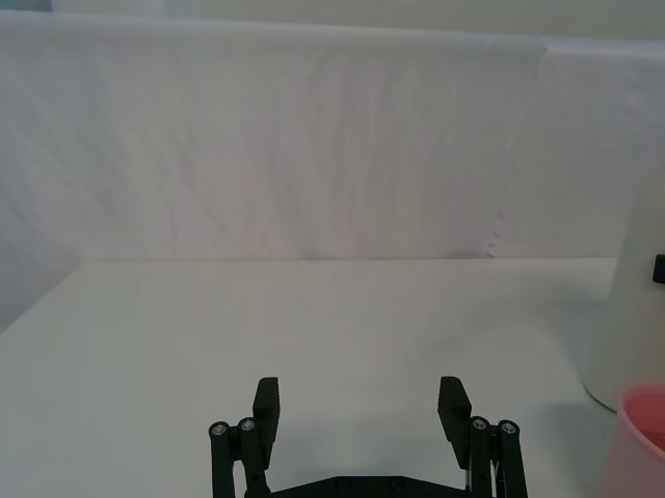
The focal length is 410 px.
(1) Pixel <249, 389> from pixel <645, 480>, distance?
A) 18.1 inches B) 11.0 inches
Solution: B
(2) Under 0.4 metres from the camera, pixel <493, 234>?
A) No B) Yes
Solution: A
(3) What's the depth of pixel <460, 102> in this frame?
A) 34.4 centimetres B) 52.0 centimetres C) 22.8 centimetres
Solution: B
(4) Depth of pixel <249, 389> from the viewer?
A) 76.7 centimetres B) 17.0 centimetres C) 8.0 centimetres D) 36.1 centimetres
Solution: D
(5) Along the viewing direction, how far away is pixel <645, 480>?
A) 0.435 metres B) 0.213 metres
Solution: B
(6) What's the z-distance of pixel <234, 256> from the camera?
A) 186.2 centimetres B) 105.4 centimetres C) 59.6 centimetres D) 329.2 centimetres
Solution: C
